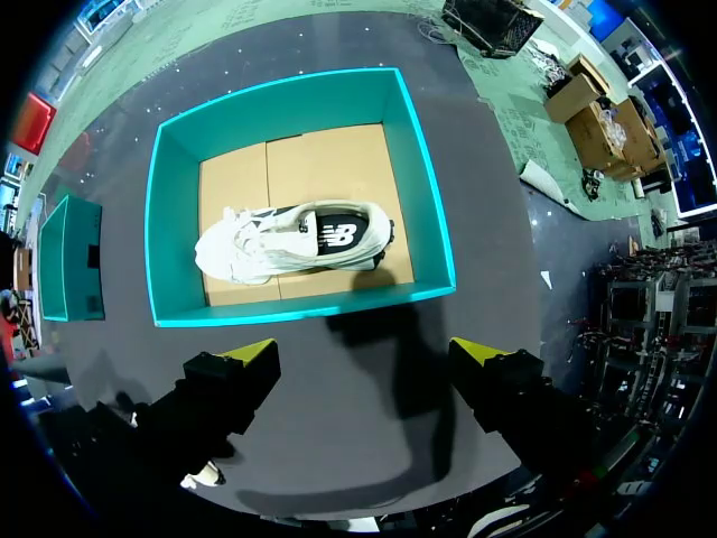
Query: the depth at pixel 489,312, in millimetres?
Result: 379 millimetres.
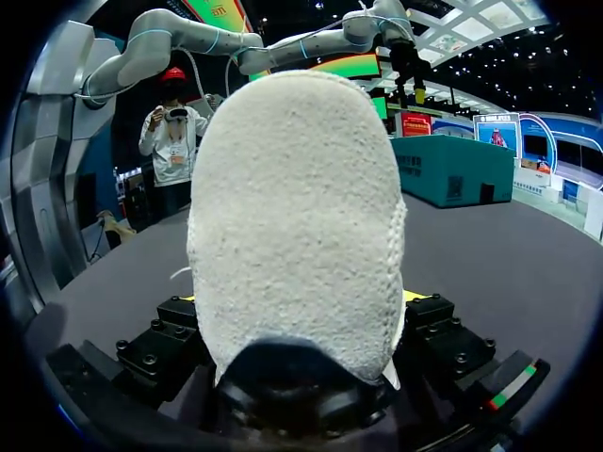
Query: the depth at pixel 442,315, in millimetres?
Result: 61 millimetres.
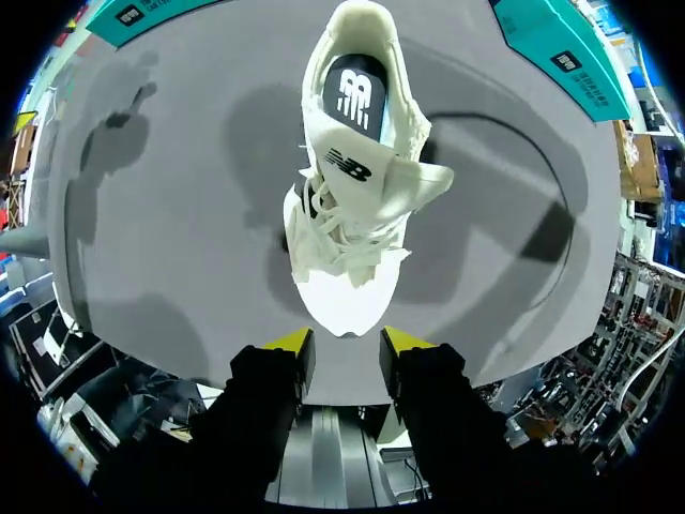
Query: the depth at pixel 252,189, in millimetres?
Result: 219 millimetres.
